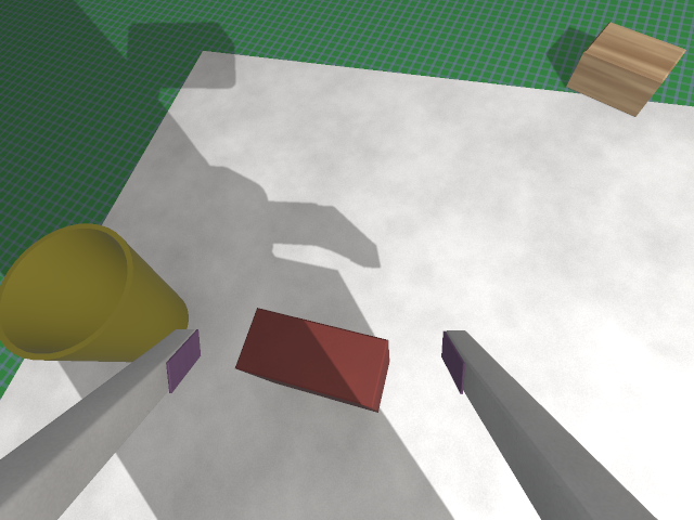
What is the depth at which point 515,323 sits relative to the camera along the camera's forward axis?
246 millimetres

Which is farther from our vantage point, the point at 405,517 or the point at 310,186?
the point at 310,186

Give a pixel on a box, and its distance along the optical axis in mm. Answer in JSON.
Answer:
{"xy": [317, 359], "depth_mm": 182}

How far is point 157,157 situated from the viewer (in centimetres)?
33.4

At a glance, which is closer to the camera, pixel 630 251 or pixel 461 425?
pixel 461 425

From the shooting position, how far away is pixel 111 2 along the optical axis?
0.433m

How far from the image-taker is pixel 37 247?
211 mm

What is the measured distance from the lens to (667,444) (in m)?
0.211

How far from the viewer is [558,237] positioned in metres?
0.265

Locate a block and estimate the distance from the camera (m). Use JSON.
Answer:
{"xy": [624, 68], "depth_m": 0.275}

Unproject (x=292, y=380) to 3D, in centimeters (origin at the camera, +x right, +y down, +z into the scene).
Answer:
(-2.5, 5.6, 18.0)

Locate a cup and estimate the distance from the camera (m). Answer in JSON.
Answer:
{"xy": [82, 298], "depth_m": 0.244}

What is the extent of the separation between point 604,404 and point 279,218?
0.795ft

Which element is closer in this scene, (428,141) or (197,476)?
(197,476)

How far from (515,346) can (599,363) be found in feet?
0.156

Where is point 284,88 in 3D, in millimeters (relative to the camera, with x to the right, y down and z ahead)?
(-56, -156, 350)

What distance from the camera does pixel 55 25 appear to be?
0.428 metres

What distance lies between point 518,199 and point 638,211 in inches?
3.07

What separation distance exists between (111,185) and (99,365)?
0.152 m

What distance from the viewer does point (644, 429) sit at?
21.5 cm
